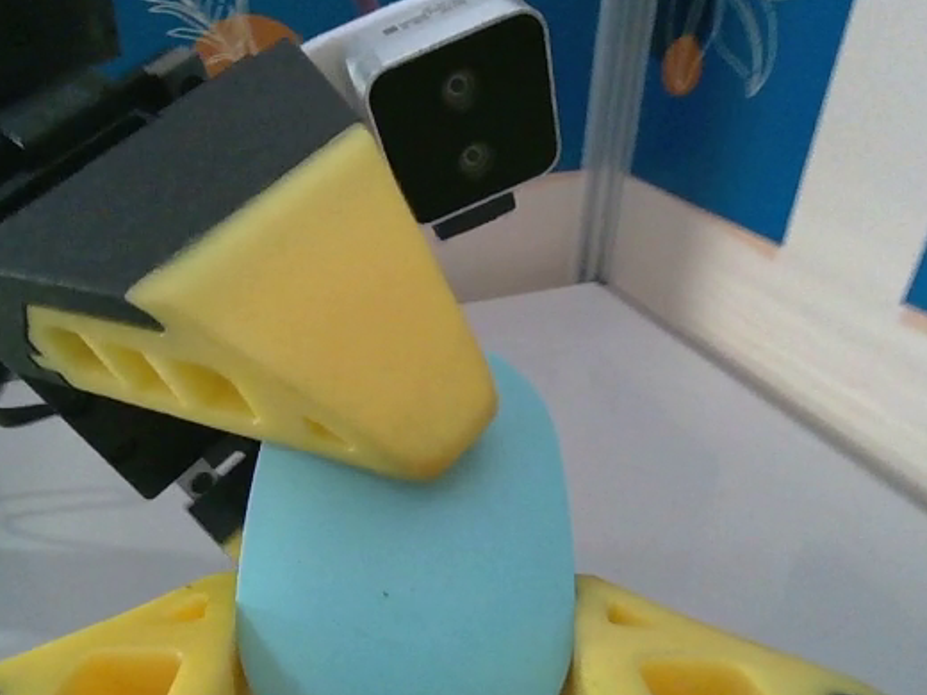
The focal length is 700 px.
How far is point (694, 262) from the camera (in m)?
0.767
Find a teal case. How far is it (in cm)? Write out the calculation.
Position in the image: (405, 606)
Edge pixels: (239, 573), (573, 573)
Size in the image = 573 − 239 = 334 px
Physical size ≈ 3.7 cm
Distance from the camera = focal length × physical size / size in the image = 700 × 3.7 / 334 = 7.8 cm
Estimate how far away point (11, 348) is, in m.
0.106
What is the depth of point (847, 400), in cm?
61.2
